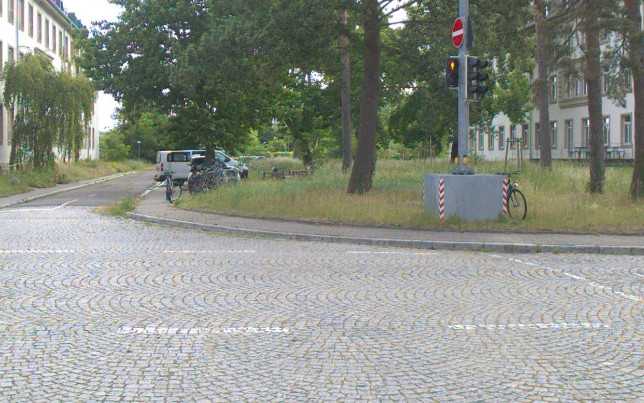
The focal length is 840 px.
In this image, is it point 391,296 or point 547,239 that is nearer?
point 391,296

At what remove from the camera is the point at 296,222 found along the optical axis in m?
19.1

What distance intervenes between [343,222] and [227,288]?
345 inches

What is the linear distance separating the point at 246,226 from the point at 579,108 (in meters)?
51.1

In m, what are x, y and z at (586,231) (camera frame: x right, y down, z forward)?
(5.10, 0.55, 16.60)

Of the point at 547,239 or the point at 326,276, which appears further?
the point at 547,239

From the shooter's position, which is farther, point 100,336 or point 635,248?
point 635,248

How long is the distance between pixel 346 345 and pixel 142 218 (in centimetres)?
1505

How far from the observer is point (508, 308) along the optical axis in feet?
28.5

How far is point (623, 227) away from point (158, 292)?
10654mm

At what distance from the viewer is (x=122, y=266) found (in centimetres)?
1145

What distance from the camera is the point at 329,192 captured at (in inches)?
981

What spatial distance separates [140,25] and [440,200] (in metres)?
20.9

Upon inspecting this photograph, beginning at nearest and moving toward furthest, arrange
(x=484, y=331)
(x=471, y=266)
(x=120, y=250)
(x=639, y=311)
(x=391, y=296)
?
1. (x=484, y=331)
2. (x=639, y=311)
3. (x=391, y=296)
4. (x=471, y=266)
5. (x=120, y=250)

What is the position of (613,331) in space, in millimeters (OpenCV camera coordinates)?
(2579, 1091, 7688)

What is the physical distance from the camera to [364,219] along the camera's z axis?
18303mm

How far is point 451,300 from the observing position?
9.01 meters

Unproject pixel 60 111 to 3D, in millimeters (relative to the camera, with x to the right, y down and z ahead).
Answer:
(-14501, -4712, 45451)

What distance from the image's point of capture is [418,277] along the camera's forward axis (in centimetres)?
1061

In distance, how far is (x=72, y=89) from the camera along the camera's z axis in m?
45.9

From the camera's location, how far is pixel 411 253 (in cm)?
1378

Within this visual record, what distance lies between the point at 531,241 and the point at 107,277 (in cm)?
812

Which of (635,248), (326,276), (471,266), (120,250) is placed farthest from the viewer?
(635,248)
